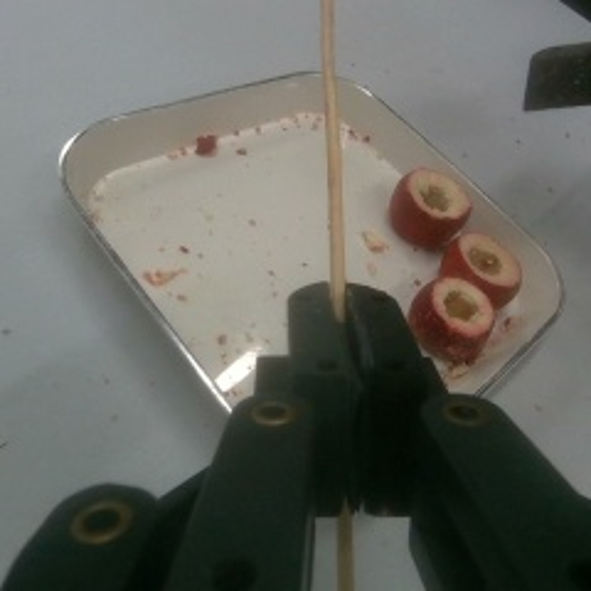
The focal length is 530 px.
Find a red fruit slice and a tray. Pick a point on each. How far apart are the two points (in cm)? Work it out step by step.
Red fruit slice: at (429, 213), depth: about 20.2 cm
Tray: at (208, 225), depth: about 19.1 cm
Gap in the image plane: about 8.3 cm
Depth gap = 20.2 - 19.1 = 1.1 cm
Distance = sqrt(gap in the image plane^2 + depth gap^2) = sqrt(8.3^2 + 1.1^2) = 8.4 cm
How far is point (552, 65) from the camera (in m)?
0.211
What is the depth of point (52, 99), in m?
0.210
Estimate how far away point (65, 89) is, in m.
0.215
